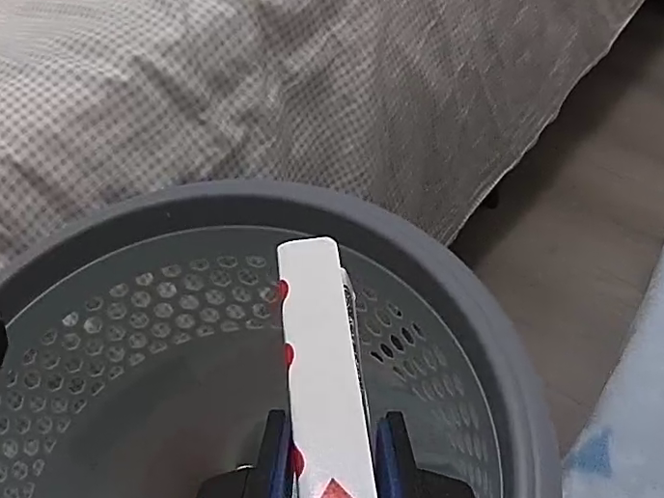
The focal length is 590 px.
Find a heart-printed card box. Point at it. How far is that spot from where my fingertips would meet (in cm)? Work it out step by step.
Where the fingertips would meet: at (337, 444), depth ≈ 12.9 cm
Heart-printed card box: at (326, 396), depth ≈ 11.3 cm
Ahead = object depth − fingertip depth = 11.3 − 12.9 = -1.6 cm
Right of the fingertips ≈ -0.2 cm
Down from the fingertips ≈ -1.4 cm
Total distance = √(ahead² + right² + down²) = √((-1.6)² + (-0.2)² + (-1.4)²) = 2.1 cm
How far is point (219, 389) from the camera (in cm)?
34.6
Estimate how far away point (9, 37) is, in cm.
35.7
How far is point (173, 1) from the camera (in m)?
0.340
